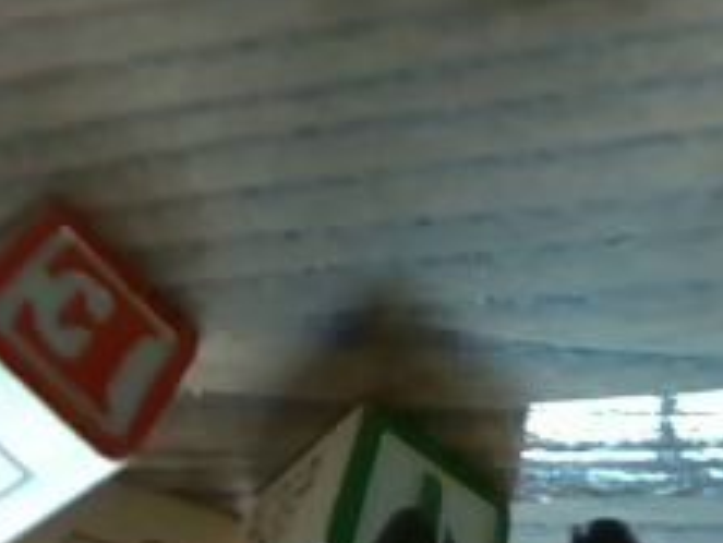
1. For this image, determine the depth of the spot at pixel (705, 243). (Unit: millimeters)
139 mm, roughly.
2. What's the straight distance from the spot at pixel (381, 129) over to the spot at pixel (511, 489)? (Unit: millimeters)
It's about 61 mm.
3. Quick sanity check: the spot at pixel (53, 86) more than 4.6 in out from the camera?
yes
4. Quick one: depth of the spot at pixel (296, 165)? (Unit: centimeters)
I'd say 14.7 cm.
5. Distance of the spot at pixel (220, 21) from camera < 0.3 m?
yes
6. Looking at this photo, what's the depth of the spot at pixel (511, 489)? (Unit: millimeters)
166 mm.
